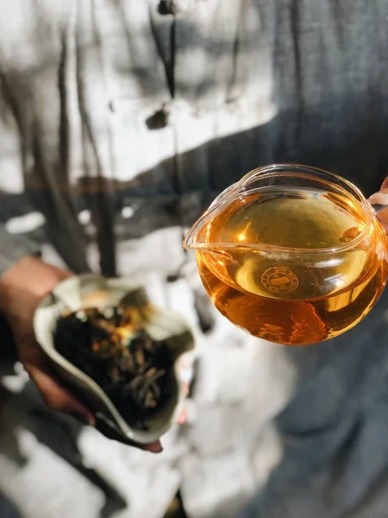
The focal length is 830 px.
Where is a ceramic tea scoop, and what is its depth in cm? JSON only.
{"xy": [153, 328], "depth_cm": 52.5}
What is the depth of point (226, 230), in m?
0.394
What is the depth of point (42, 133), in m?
0.485
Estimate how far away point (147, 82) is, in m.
0.481
